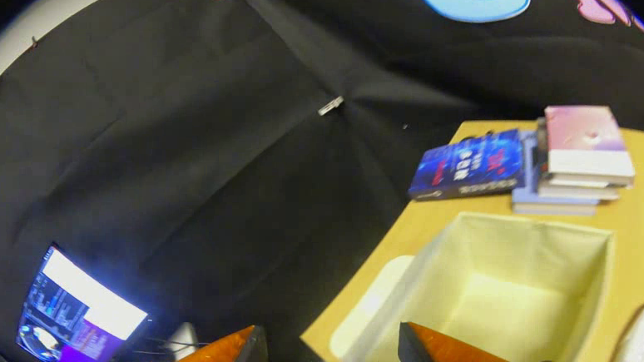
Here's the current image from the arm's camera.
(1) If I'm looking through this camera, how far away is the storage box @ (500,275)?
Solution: 31.8cm
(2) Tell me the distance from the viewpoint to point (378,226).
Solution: 108.7cm
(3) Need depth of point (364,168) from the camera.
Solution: 105.8cm
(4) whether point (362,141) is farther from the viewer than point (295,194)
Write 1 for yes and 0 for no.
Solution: 1
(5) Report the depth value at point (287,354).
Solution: 85.3cm
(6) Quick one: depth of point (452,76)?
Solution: 71.3cm
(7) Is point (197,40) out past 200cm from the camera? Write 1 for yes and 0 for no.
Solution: 0
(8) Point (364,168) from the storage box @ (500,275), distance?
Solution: 77.6cm
